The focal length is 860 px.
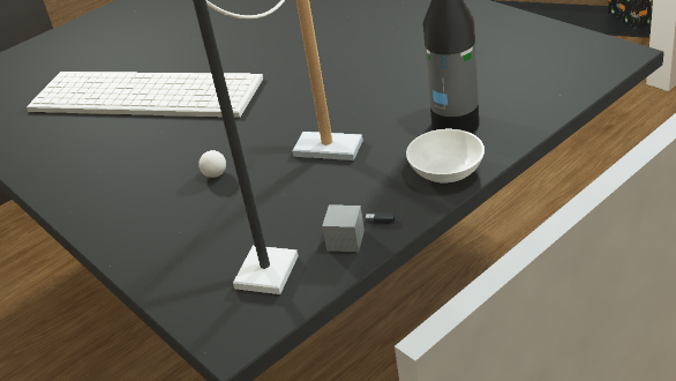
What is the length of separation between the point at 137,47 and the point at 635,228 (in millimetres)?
1253

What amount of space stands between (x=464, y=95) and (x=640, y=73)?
0.349m

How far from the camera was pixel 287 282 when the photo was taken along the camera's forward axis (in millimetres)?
1148

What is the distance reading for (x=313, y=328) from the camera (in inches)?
43.40

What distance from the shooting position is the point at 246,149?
1411mm

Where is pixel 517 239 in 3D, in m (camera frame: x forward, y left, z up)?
(2.217, -0.459, -0.125)

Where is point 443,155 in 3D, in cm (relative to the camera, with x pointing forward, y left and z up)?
(131.4, -16.1, 5.4)

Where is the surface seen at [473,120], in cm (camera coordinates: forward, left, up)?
(135.0, -21.3, 11.0)

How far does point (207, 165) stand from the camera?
1332mm

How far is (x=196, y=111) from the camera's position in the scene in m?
1.505

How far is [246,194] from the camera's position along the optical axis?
3.528 ft

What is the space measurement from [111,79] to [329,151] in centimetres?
53.4

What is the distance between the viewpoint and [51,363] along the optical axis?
2.092 meters

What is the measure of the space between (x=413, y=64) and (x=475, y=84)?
10.10 inches

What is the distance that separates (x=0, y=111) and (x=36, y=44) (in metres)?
0.274

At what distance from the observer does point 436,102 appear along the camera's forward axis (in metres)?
1.331

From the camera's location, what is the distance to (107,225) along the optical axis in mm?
1298

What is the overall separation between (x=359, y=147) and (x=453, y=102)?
0.166m
